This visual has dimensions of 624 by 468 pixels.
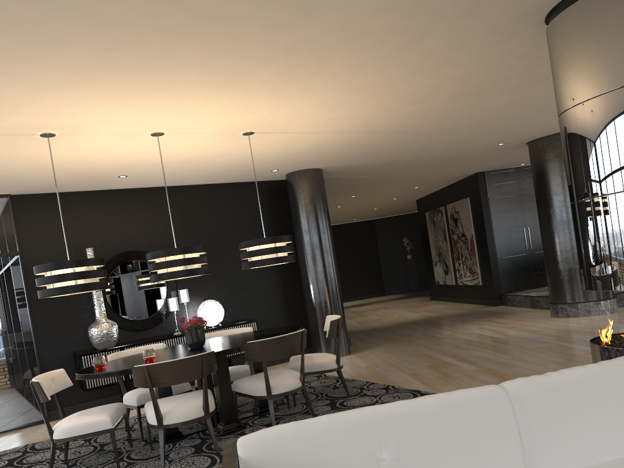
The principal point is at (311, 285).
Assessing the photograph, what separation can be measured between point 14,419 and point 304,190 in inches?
183

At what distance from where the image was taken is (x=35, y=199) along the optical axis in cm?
649

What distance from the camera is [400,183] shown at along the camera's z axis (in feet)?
35.0

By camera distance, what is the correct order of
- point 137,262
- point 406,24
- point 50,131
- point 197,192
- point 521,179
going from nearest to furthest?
point 406,24 < point 50,131 < point 137,262 < point 197,192 < point 521,179

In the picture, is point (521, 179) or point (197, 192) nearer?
point (197, 192)

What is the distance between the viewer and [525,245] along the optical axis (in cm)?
1095

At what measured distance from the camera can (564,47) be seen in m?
3.40

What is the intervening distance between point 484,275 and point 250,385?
7832 mm

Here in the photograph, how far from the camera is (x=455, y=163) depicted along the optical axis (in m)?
9.21

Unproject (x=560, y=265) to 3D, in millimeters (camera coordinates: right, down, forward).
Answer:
(3745, -294, 8093)

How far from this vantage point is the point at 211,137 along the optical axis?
17.2 feet

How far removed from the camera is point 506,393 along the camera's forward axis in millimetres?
1904

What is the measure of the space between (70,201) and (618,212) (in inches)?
235

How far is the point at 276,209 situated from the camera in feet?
26.6

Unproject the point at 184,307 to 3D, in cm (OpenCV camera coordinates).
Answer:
(-173, 30, 734)

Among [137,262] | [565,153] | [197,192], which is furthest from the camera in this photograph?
[197,192]

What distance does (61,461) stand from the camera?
181 inches

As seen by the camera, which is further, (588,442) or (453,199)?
(453,199)

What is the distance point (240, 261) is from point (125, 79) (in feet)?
14.3

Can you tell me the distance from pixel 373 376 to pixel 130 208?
3.80 meters

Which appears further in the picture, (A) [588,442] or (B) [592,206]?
(B) [592,206]

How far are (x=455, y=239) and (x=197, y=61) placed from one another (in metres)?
9.73

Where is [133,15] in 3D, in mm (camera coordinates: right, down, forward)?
(-915, -1381, 2751)
